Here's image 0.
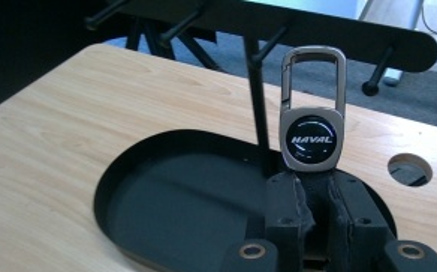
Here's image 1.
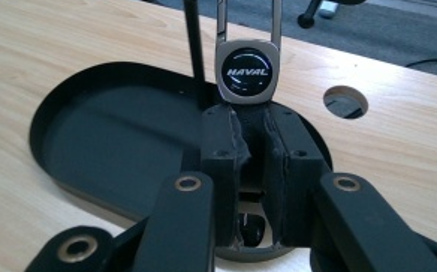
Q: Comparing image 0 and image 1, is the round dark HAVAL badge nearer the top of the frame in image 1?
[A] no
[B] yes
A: B
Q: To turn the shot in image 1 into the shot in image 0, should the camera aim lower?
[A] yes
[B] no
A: B
